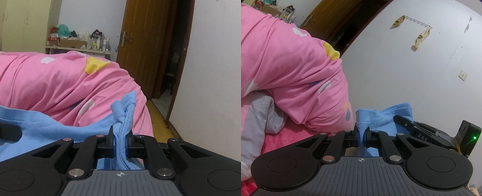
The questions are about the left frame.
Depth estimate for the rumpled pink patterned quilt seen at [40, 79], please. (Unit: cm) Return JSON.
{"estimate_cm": 32}

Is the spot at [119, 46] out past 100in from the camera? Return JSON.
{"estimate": false}

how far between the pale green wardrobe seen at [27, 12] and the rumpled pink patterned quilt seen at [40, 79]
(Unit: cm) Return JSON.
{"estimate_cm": 181}

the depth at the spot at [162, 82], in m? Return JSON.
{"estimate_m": 2.46}

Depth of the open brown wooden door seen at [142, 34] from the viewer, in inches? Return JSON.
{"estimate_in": 72}

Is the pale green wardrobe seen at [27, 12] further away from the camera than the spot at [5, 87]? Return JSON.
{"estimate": true}

